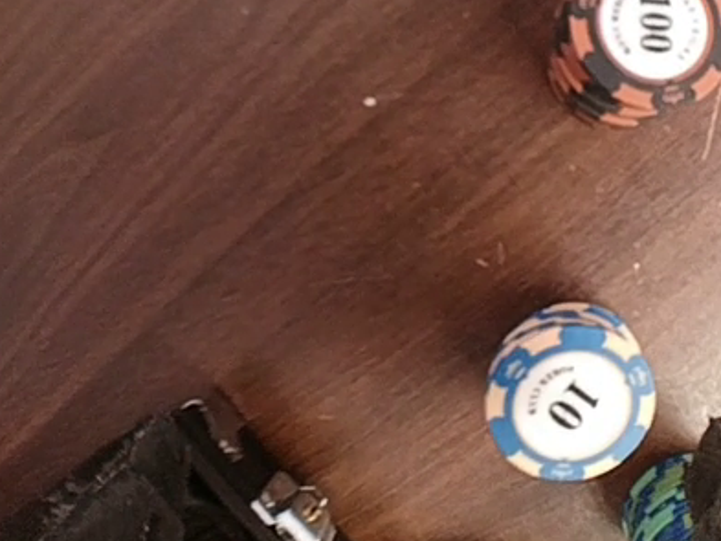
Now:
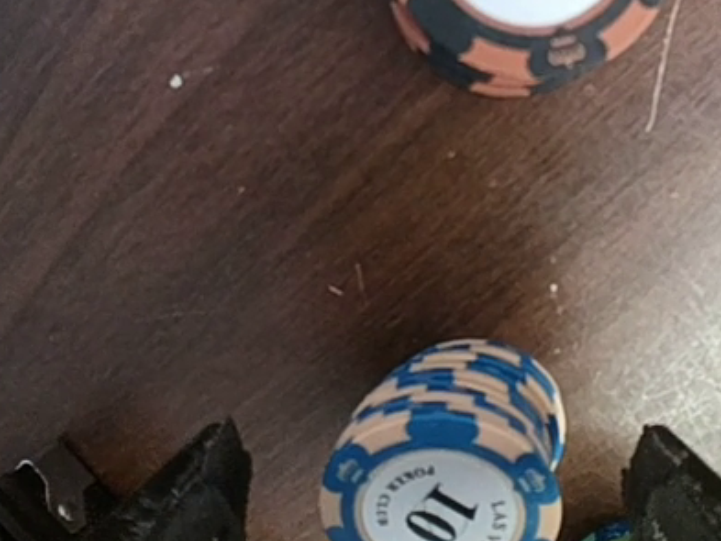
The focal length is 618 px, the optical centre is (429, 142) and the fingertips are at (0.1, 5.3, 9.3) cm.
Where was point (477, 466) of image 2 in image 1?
[603, 365]
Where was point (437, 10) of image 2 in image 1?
[600, 64]
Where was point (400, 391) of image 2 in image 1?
[544, 320]
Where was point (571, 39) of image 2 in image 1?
[676, 87]
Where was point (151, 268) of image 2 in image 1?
[332, 243]
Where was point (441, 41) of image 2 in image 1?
[602, 83]
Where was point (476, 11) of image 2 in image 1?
[622, 67]
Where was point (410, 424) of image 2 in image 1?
[561, 332]
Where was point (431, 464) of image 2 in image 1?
[572, 363]
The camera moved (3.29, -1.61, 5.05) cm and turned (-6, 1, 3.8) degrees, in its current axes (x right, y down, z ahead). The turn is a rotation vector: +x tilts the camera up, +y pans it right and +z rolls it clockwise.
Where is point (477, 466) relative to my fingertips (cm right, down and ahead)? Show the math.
Same point in image 1: (603, 365)
Lens distortion: noticeable, but triangulation still works here
Corrected for the turn = (603, 365) rotated by (6, -1, -3.8) degrees = (598, 282)
Disparity in y = 282 - 466 = -184 px
Pixels from centre = 282 - 142 = 140 px
Depth = (focal length * move down - pixels from centre * move ahead) / disparity = (618 * (-1.61) - 140 * 5.05) / (-184) = (-994.98 - 707) / (-184) = -1701.98 / (-184) = 9.2 cm
Right of the camera ~ 0.8 cm
Down from the camera ~ 5.4 cm
From the fingertips = (right, down, depth) - fingertips = (0.8, 5.4, 9.2) - (0.1, 5.3, 9.3) = (0.7, 0.1, -0.1) cm
Would the fingertips close on that exact spot? yes
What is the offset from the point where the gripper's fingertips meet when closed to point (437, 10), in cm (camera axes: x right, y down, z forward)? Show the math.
Same point in image 1: (600, 64)
Lens distortion: small
Corrected for the turn = (600, 64) rotated by (6, -1, -3.8) degrees = (584, -13)
Disparity in x = 584 - 437 = 147 px
Pixels from centre = 584 - 429 = 155 px
Depth = (focal length * move right - pixels from centre * move ahead) / disparity = (618 * 3.29 - 155 * 5.05) / 147 = (2033.22 - 782.75) / 147 = 1250.47 / 147 = 8.5 cm
Right of the camera = (x - centre x) * depth / focal length = (437 - 429) * 8.5 / 618 = 0.1 cm
Down from the camera = (y - centre y) * depth / focal length = (10 - 142) * 8.5 / 618 = -1.8 cm
From the fingertips = (right, down, depth) - fingertips = (0.1, -1.8, 8.5) - (0.1, 5.3, 9.3) = (0.0, -7.1, -0.8) cm
Would the fingertips close on that exact spot? no
